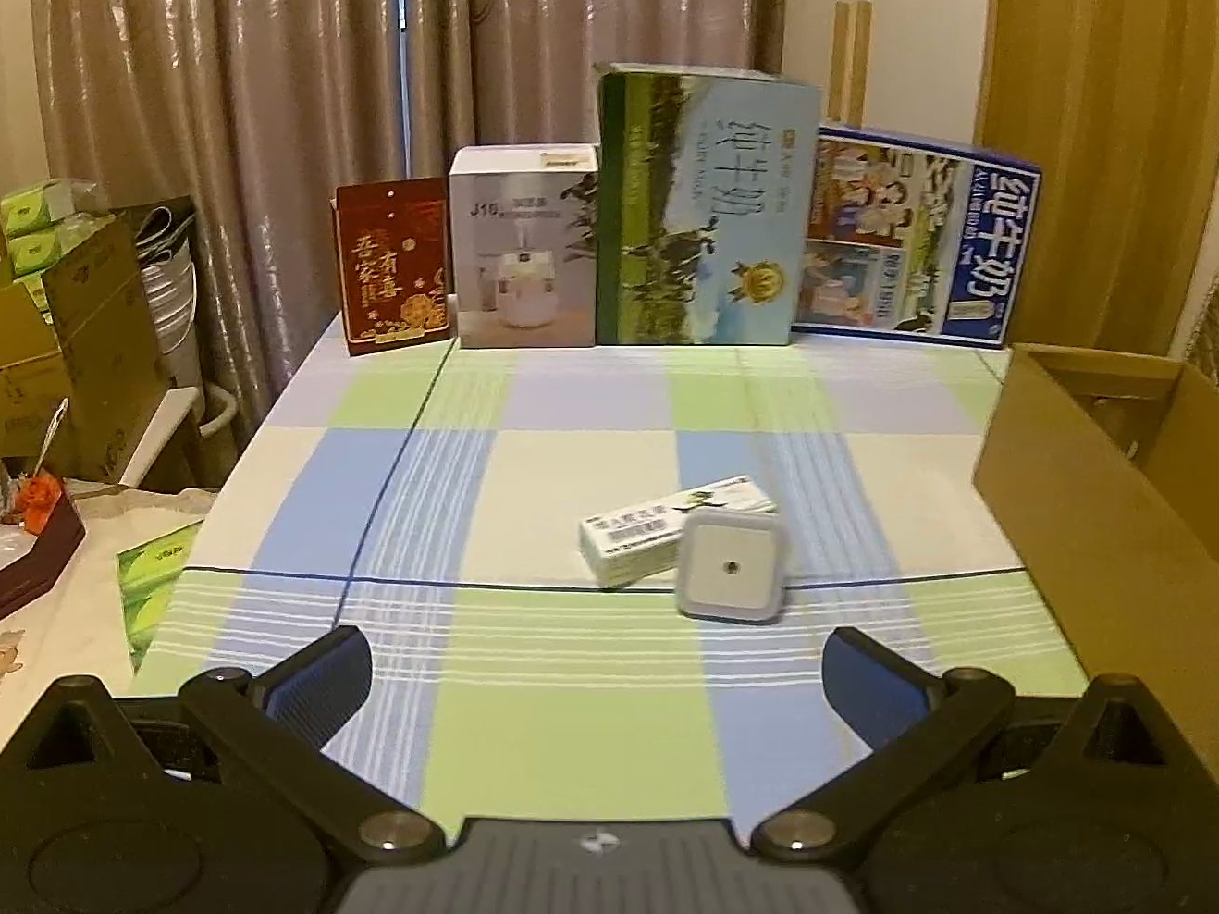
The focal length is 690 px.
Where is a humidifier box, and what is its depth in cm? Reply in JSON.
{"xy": [521, 201], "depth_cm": 58.9}
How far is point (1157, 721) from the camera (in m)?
0.07
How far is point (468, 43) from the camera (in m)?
1.26
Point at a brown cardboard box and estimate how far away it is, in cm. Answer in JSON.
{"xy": [99, 360], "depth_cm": 95.9}
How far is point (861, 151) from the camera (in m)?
0.61
